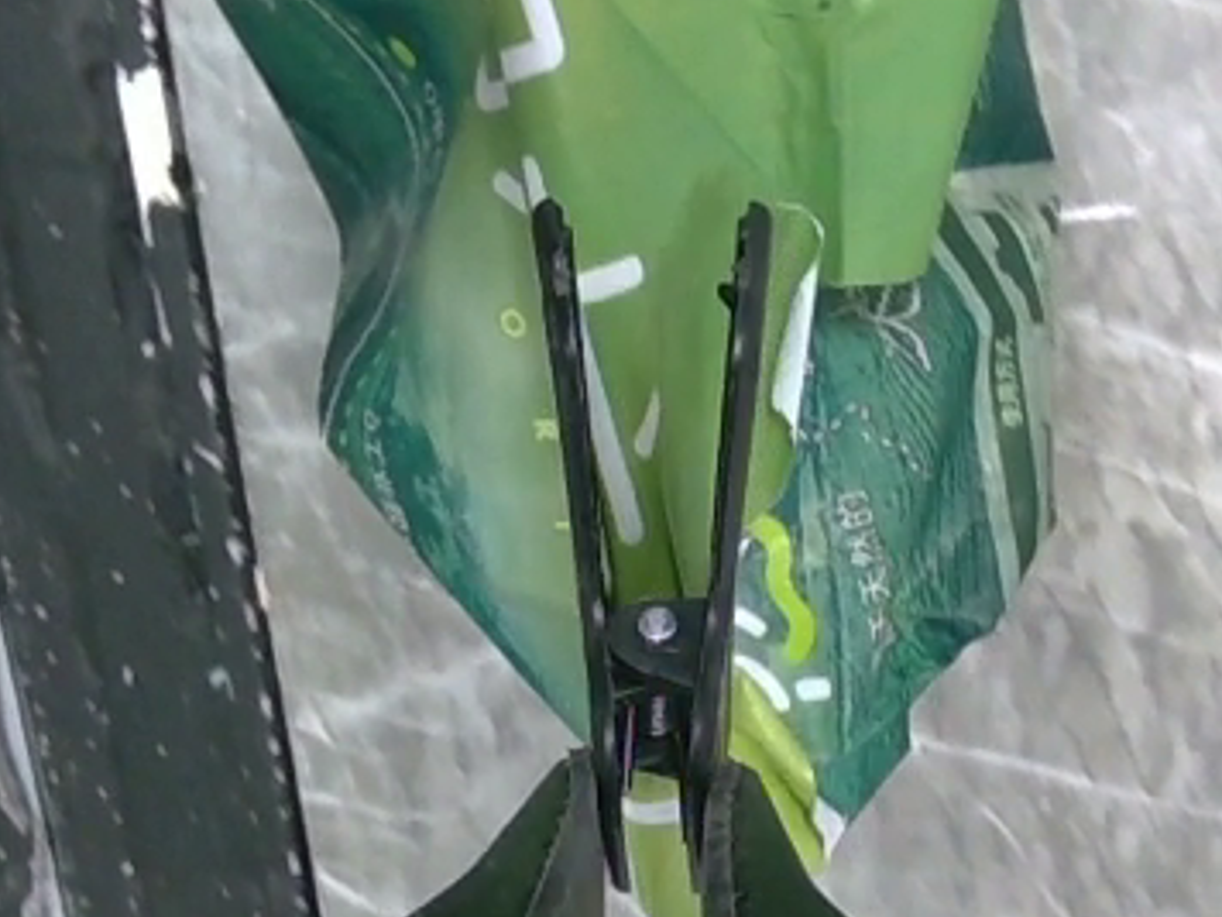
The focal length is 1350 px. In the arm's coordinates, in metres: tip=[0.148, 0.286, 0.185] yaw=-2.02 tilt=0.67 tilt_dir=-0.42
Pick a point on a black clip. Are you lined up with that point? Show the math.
Black clip: at (660, 657)
Where the gripper would land if lowered vertically: (657, 792)
Offset right in the picture ≈ 0.001 m
Offset up in the picture ≈ 0.015 m
Picture right, in the arm's axes = (cos(yaw), sin(yaw)) = (cos(-2.02), sin(-2.02)) = (-0.434, -0.901)
Picture up, in the arm's axes = (-sin(yaw), cos(yaw)) = (0.901, -0.434)
Move = offset right × picture right + offset up × picture up = 0.001 × (-0.434, -0.901) + 0.015 × (0.901, -0.434) = (0.013, -0.007) m
New position = tip + move = (0.148, 0.286) + (0.013, -0.007) = (0.161, 0.279) m
Length of the move = √(0.013² + (-0.007)²) = 0.015 m
Lined up (within 0.02 m)? 0.015 < 0.02, so yes
